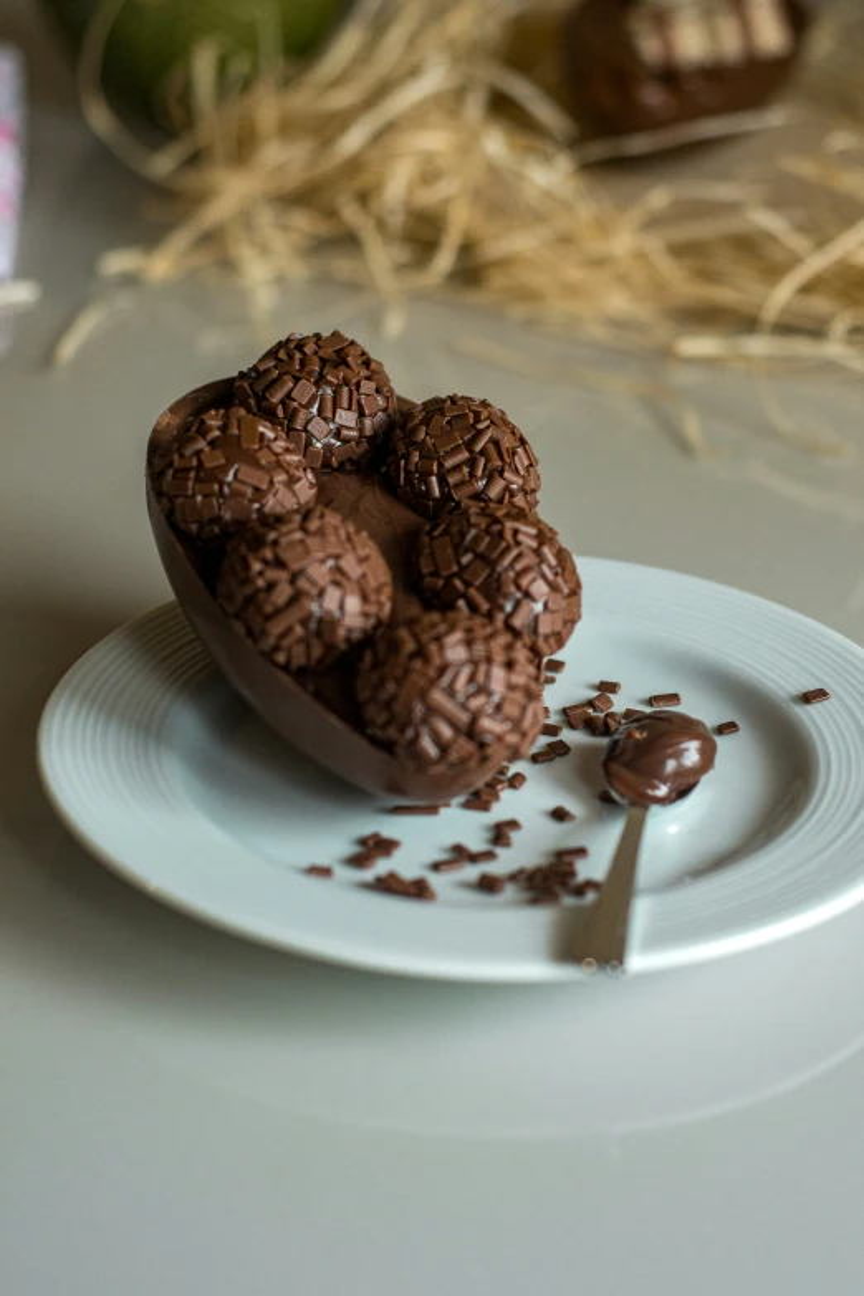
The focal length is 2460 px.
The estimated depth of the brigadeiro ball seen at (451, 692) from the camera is 453 mm.
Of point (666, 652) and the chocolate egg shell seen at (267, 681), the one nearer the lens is the chocolate egg shell seen at (267, 681).
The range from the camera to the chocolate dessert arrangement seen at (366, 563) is 472 mm.
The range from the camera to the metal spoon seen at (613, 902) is 442 mm.
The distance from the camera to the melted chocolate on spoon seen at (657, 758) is 488 mm.
